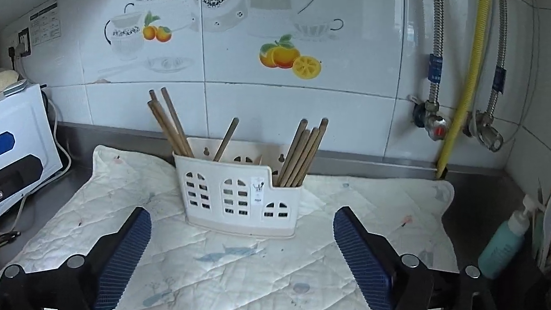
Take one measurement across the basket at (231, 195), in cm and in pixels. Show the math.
Actual size ≈ 18.6 cm
Edge pixels: (179, 182), (300, 193)
Size in pixels = √((300 − 179)² + (193 − 182)²) = 121 px
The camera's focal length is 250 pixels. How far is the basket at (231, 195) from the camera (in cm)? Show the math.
Distance from the camera = focal length × actual size / size in pixels = 250 × 18.6 / 121 = 38.4 cm
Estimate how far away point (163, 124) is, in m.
0.319
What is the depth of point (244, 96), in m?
0.429
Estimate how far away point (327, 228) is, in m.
0.403
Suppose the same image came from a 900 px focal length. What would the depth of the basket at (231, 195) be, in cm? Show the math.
Distance from the camera = focal length × actual size / size in pixels = 900 × 18.6 / 121 = 138.3 cm
